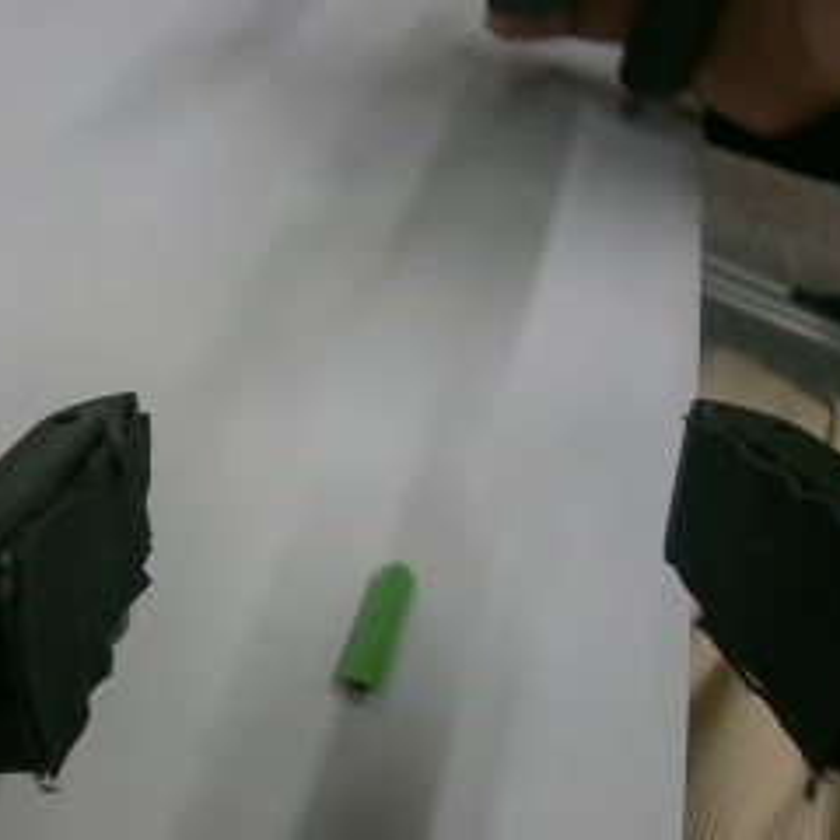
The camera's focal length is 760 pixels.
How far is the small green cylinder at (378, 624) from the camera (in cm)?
14.1
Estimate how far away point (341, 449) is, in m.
0.168
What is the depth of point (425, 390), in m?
0.182
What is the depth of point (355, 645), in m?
0.141
